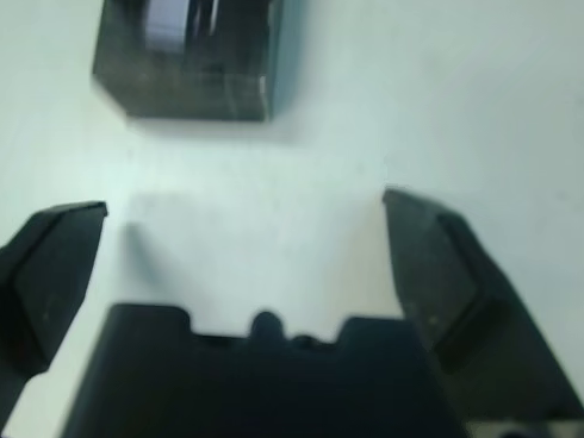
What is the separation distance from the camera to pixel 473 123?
0.462ft

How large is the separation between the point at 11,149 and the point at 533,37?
0.204 meters

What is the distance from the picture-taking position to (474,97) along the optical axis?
0.143 metres

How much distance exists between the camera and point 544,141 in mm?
141

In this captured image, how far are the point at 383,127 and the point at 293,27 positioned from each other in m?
0.053

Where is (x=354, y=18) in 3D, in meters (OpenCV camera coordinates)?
(0.023, -0.077, 0.146)

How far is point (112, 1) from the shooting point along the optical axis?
113mm

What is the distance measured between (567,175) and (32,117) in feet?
0.656

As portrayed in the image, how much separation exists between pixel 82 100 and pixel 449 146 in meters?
0.140

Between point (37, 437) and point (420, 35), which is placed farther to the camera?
point (420, 35)

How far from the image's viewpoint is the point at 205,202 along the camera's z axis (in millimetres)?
128

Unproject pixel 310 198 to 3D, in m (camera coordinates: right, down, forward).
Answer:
(0.006, -0.007, 0.131)

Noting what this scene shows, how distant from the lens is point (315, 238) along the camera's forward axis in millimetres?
129

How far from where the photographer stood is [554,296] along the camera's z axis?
0.130 metres

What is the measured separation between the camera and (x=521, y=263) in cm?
13.2

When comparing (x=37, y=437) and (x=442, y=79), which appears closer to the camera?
(x=37, y=437)

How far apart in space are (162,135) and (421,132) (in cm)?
9.6

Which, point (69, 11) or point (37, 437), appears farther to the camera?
point (69, 11)

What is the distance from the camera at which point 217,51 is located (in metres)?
0.112

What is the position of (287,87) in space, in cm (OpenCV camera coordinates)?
(-0.2, -5.0, 13.9)
